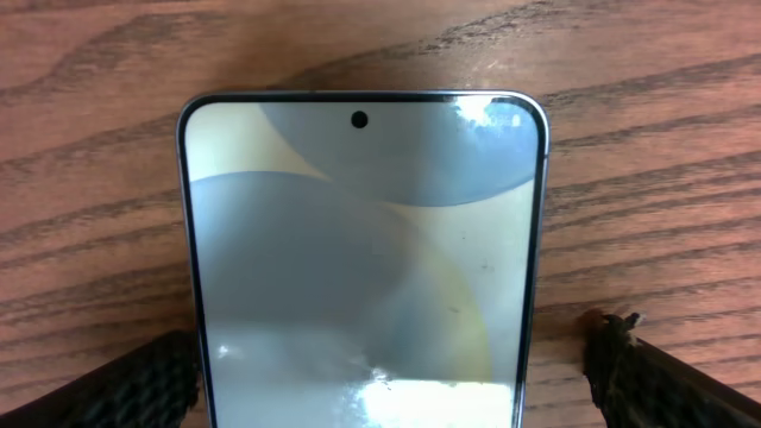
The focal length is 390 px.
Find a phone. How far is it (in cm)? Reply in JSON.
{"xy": [363, 194], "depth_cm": 8.0}
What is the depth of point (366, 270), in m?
0.084
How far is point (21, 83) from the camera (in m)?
0.084
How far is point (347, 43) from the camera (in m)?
0.082
